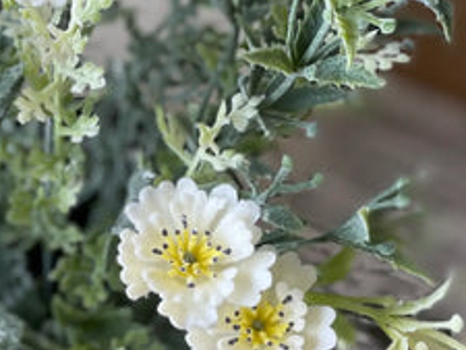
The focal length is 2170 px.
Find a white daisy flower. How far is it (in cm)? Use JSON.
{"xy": [191, 251], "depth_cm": 54.3}
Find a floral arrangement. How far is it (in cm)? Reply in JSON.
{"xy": [81, 154], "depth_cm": 59.0}
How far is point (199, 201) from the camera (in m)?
0.54
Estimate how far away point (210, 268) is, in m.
0.54
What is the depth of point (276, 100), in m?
0.57
